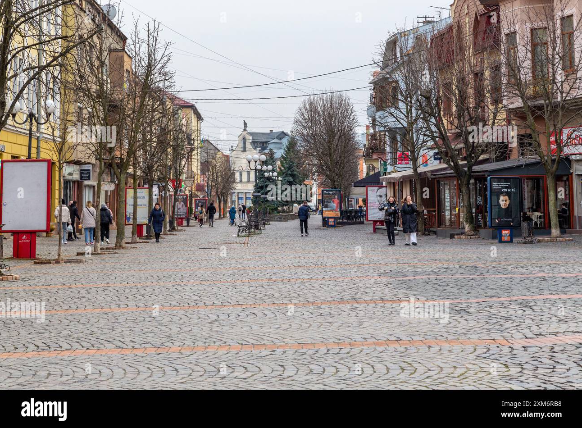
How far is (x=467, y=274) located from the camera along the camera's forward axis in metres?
14.3

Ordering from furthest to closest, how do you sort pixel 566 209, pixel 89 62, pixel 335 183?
1. pixel 335 183
2. pixel 566 209
3. pixel 89 62

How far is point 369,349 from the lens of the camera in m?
6.76

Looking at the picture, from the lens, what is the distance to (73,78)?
986 inches

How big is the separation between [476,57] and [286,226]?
23.8 m

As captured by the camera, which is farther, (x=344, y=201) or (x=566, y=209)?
(x=344, y=201)

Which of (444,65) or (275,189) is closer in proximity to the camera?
(444,65)

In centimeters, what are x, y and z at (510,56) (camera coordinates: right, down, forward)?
(884, -632, 2647)

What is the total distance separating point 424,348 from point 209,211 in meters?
48.3

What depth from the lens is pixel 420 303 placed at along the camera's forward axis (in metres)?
9.98

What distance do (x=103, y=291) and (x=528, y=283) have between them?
311 inches

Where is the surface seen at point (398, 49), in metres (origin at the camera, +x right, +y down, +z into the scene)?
(5.53, -8.42, 33.72)

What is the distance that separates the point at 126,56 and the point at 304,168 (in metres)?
27.8

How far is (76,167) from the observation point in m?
38.7

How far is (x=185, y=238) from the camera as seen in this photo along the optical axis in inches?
1360

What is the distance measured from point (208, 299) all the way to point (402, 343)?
15.2ft

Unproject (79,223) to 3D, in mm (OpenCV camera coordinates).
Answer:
(-12111, 557, 37758)

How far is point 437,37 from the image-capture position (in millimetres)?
32751

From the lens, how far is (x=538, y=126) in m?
30.8

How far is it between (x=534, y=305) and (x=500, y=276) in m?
4.07

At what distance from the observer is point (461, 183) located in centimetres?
2945
